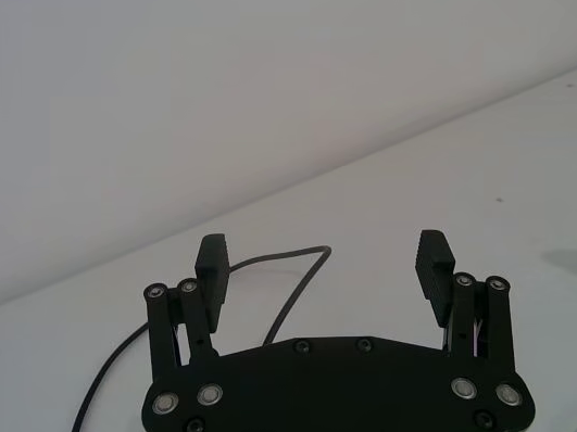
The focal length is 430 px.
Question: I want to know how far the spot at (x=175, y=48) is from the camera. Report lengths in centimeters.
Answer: Around 45.5 cm

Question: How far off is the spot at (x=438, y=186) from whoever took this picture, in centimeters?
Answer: Around 47.5 cm

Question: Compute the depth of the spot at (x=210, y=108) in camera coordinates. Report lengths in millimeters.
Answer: Around 490 mm

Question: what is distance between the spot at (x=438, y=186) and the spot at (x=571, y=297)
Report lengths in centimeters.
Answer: Around 20.7 cm

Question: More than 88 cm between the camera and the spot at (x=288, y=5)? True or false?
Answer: False

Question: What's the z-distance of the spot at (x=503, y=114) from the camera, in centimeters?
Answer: Around 59.0 cm

